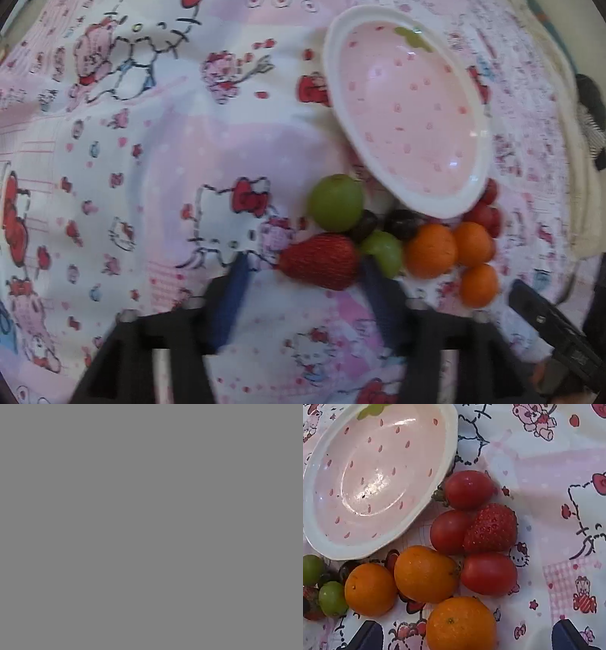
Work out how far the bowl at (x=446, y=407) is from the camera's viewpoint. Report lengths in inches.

approximately 8.1 inches

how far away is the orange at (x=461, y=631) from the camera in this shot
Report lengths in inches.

approximately 5.0 inches

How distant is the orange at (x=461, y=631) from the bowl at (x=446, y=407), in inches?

approximately 7.2 inches

